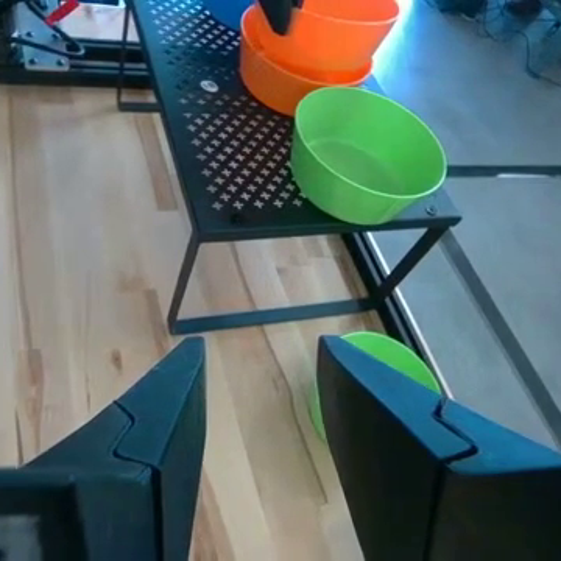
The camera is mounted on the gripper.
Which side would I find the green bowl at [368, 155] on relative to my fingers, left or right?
right
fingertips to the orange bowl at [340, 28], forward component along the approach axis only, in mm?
309 mm
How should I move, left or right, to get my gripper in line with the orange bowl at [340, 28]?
right
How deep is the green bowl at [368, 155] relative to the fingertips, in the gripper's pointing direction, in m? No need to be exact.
0.34 m
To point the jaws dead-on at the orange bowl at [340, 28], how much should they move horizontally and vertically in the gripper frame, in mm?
right by 72 mm; up by 95 mm
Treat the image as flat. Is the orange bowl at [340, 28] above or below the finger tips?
above
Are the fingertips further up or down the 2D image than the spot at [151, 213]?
down
